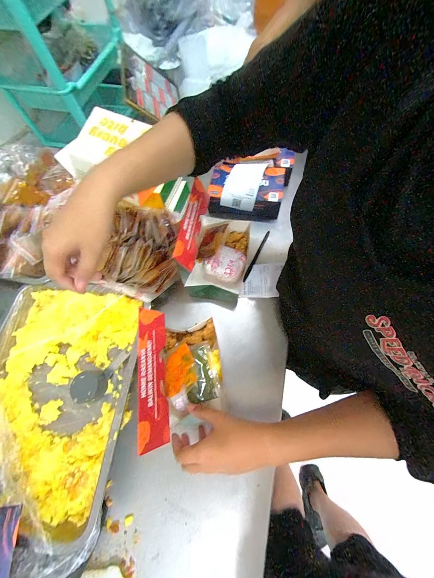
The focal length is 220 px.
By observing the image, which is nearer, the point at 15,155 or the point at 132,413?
the point at 132,413

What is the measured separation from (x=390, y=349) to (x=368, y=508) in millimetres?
1919

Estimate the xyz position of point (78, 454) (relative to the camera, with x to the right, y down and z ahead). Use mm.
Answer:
(-230, 276, 360)

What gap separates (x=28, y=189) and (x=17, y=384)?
499mm

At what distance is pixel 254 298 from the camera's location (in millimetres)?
475

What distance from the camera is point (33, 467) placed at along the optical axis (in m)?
0.36

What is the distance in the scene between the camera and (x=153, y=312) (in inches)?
12.72

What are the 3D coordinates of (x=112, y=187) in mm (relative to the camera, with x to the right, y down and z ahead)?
(-111, -108, 230)

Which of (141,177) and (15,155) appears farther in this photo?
(15,155)

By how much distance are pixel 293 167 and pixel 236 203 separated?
0.17 metres

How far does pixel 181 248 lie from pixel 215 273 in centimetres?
13.7

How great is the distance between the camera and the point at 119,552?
0.33 metres

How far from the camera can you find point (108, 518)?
1.135 feet

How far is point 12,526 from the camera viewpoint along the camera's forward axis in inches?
11.61

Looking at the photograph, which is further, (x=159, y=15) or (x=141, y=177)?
(x=159, y=15)

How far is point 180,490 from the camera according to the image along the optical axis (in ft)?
1.19

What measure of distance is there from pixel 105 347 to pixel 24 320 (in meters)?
0.19

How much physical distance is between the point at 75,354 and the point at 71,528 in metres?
0.26

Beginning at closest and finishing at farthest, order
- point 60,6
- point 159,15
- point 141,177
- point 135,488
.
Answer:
1. point 141,177
2. point 135,488
3. point 60,6
4. point 159,15

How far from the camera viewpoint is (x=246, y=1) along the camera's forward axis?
32.41 inches

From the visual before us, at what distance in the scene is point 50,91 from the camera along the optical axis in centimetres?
49.5

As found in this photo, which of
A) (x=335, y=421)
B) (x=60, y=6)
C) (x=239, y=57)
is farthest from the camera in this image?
(x=239, y=57)

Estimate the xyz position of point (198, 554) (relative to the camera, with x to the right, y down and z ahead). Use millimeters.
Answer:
(-28, 399, 325)
